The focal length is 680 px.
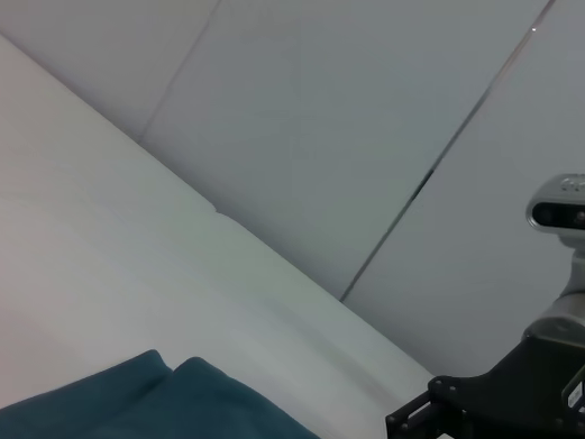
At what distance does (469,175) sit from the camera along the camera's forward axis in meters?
0.845

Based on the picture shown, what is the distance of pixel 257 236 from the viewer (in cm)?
94.5

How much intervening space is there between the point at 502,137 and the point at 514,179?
0.171ft

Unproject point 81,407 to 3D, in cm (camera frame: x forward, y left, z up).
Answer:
(36.7, 11.3, -10.1)

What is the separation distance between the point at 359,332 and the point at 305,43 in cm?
39.5

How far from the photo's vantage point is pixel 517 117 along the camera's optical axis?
826mm

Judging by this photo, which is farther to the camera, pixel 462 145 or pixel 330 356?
pixel 462 145

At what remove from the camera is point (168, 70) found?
3.293 ft

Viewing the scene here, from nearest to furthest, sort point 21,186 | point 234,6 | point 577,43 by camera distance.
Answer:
1. point 21,186
2. point 577,43
3. point 234,6

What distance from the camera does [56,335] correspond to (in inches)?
16.56

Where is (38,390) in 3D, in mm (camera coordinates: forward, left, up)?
(363, 135, -91)

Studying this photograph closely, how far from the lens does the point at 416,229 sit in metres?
0.867

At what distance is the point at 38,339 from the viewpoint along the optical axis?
0.404 meters

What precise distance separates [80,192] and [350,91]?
39.3cm

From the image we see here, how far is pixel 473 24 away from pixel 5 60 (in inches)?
25.44

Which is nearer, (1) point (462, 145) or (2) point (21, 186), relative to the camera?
(2) point (21, 186)

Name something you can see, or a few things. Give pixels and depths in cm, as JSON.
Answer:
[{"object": "shirt", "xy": [126, 428], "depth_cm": 37.4}]

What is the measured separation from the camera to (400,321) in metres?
0.872
